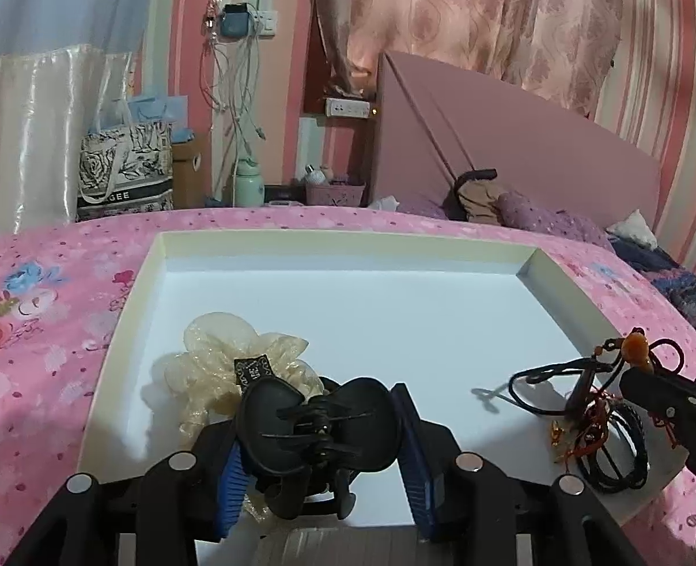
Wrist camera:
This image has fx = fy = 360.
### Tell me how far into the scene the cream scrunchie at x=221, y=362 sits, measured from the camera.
0.130 metres

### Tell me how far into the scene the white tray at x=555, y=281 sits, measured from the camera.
0.283 metres

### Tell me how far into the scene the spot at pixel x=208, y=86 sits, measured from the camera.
0.953 metres

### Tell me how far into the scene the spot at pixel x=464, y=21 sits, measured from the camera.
0.968 metres

